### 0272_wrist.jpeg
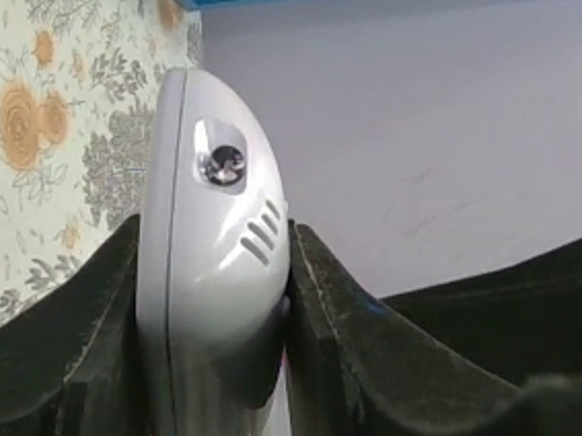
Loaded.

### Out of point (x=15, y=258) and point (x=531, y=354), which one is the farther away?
Point (x=15, y=258)

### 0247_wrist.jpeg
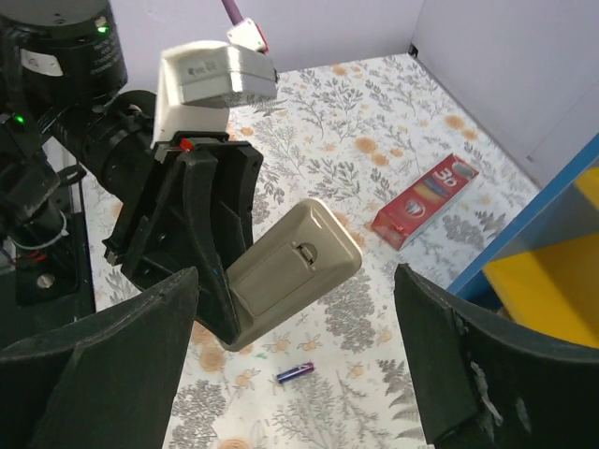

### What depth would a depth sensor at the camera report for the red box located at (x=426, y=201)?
21.1 inches

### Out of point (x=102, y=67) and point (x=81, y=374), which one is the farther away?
Point (x=102, y=67)

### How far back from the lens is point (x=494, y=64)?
26.8 inches

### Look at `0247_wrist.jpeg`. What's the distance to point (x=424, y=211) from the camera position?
20.6 inches

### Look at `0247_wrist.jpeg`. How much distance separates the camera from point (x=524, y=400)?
2.5 inches

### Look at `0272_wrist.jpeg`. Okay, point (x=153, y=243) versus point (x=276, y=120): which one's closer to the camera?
Point (x=153, y=243)

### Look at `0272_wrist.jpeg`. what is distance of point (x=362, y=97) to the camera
31.0 inches

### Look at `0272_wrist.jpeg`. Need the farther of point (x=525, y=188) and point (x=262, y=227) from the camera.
Point (x=525, y=188)

